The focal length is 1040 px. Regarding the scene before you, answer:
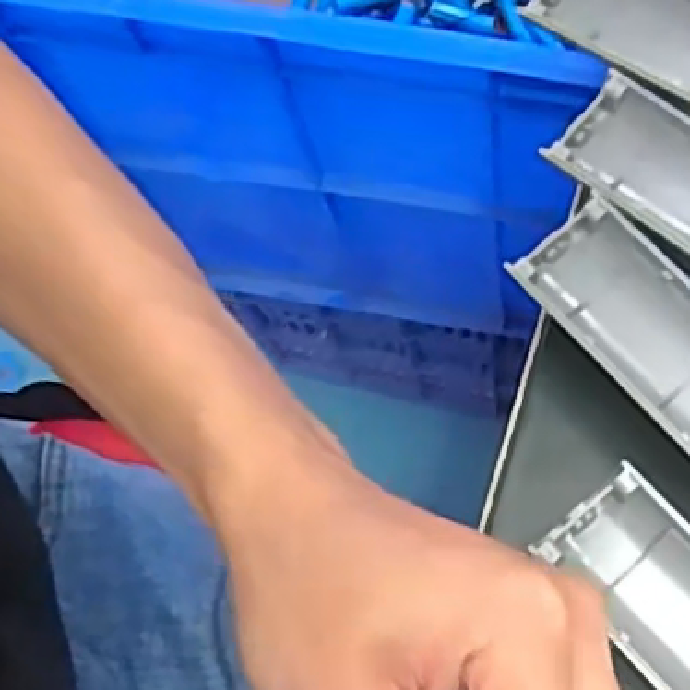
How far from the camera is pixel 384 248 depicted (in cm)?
68.8

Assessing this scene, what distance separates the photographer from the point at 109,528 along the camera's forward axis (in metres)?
0.464

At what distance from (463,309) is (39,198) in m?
0.443

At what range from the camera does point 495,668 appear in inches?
8.19

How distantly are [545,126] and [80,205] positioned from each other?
10.20 inches

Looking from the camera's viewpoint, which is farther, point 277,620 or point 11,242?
point 11,242

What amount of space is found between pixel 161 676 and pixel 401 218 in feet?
1.021

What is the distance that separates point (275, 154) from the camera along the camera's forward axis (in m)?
0.609

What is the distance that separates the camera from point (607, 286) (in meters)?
0.286

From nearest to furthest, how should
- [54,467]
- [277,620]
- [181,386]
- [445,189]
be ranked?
[277,620] < [181,386] < [54,467] < [445,189]

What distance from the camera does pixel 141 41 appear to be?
52.6 centimetres

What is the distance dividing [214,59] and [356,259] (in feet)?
0.703

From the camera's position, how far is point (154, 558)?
44.2 centimetres

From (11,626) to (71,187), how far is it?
179 mm

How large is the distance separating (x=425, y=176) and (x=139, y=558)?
0.269 m

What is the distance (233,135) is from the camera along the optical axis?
606 millimetres

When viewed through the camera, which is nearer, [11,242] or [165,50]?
[11,242]

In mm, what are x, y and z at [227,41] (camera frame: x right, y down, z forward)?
(-52, -139, 505)

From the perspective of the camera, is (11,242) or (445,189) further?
(445,189)

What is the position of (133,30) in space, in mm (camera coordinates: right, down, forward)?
(-95, -144, 513)

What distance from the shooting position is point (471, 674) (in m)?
0.211

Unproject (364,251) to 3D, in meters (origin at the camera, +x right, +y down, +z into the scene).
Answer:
(0.015, -0.061, 0.703)

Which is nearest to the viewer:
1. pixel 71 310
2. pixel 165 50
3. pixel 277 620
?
pixel 277 620
